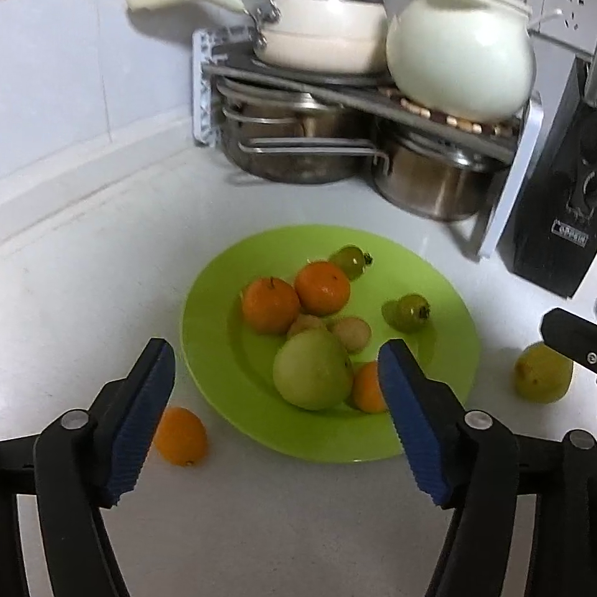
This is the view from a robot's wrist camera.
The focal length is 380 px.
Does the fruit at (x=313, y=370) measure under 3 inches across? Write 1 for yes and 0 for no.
1
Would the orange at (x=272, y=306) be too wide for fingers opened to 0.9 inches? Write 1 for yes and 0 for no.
1
